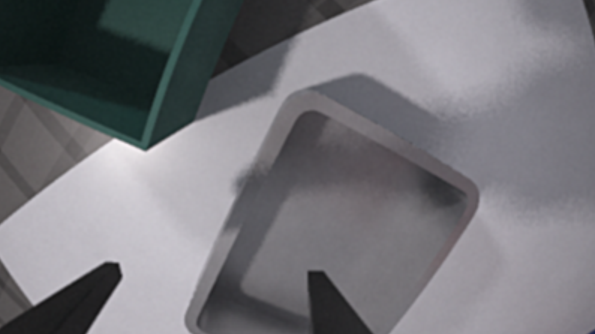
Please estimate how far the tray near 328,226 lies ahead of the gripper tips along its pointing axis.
~70 mm
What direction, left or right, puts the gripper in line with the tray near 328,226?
Right
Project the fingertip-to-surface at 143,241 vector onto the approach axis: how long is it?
~69 mm
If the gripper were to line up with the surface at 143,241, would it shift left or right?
Left
